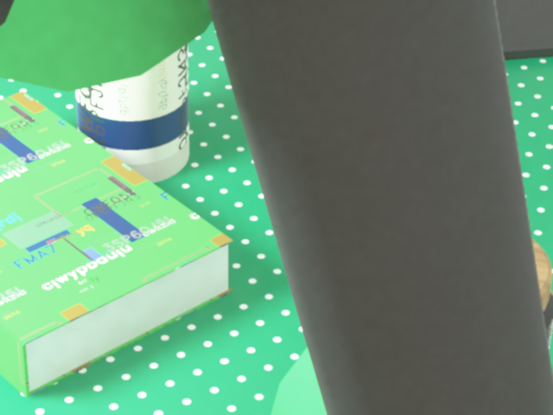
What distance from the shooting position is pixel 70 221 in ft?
3.122

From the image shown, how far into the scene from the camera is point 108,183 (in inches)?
38.68

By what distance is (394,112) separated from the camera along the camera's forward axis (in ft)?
1.578

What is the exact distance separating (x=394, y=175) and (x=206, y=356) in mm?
435

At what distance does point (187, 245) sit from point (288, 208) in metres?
0.418

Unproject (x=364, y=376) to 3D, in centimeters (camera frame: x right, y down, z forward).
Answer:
(2.8, 5.5, 55.8)

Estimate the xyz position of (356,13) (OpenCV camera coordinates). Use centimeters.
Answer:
(2.1, -5.2, 45.7)

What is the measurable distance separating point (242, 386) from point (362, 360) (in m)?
0.349

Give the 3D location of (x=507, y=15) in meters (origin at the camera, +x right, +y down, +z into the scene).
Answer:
(0.162, -0.135, 1.208)

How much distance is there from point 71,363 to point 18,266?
0.061 metres

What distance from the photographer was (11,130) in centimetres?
102.6

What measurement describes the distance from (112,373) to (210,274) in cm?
8.2

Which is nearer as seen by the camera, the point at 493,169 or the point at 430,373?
the point at 493,169

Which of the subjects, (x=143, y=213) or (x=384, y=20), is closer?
(x=384, y=20)

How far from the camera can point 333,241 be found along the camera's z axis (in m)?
0.518

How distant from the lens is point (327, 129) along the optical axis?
0.486 meters

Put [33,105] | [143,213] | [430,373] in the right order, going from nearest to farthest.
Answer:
[430,373] → [143,213] → [33,105]

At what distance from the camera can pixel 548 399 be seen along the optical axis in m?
0.598

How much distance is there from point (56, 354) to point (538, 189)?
1.080 feet

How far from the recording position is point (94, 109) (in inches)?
40.20

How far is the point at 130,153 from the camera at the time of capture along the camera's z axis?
3.383 ft

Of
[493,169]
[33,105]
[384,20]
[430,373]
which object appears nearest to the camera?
[384,20]
